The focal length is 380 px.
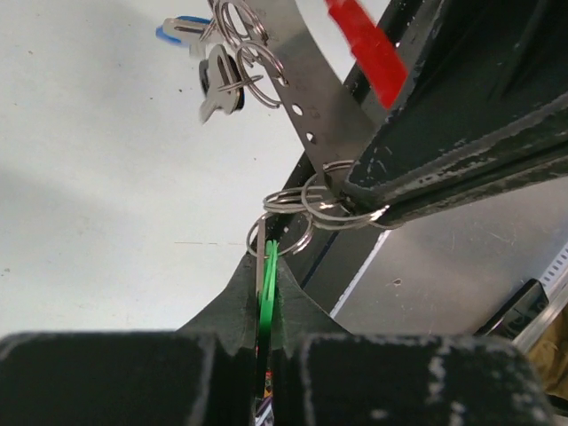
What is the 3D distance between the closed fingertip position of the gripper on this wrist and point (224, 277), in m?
0.26

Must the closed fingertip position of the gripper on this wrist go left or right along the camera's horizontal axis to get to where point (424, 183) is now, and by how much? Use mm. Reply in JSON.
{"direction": "right", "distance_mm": 39}

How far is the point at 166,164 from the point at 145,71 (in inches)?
3.09

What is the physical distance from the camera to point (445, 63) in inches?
3.79

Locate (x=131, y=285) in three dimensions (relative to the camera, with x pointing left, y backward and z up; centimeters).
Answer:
(14.8, -36.5, -7.0)

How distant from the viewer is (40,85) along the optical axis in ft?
0.90

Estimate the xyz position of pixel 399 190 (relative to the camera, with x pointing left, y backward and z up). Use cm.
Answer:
(-2.6, -8.8, 0.5)

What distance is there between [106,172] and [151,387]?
0.32m

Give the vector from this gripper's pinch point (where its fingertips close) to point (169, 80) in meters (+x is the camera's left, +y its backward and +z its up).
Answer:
(0.086, -0.160, 0.128)

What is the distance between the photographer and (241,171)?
1.195 feet

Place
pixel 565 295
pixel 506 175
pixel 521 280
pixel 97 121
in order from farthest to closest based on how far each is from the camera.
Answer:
pixel 565 295
pixel 521 280
pixel 97 121
pixel 506 175

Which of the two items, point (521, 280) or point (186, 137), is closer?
point (186, 137)

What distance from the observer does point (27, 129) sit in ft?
0.93

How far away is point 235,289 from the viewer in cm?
10.2

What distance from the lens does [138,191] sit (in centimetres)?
33.3

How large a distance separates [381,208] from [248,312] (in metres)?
0.04

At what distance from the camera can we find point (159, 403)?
0.098ft

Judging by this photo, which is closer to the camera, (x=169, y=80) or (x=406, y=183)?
(x=406, y=183)

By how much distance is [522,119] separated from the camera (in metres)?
0.07

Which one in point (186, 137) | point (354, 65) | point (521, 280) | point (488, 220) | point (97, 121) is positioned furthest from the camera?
point (521, 280)

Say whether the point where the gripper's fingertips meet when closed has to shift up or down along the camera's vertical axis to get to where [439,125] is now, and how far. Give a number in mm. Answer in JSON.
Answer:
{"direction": "up", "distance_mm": 39}

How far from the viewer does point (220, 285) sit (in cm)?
40.5

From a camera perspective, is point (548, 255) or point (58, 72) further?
point (548, 255)

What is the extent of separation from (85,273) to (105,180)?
0.303ft

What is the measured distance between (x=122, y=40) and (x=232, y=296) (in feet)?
0.87

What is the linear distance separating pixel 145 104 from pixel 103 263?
0.15 meters

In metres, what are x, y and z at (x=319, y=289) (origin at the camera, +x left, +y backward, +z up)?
(-0.040, -0.450, -0.090)
